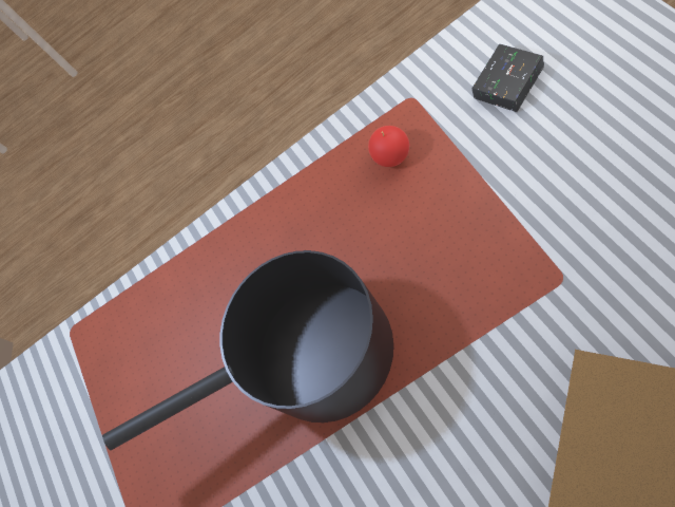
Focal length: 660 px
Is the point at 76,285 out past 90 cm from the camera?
Yes.
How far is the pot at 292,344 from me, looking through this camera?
92.2 cm.
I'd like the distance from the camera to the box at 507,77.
95.5 cm.
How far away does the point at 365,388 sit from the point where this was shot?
81.5 cm.
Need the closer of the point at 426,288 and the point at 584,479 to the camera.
The point at 584,479.
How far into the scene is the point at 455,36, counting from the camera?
104.9 cm.
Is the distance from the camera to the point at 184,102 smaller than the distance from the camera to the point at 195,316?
No.
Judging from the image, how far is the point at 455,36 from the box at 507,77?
14.3 cm.
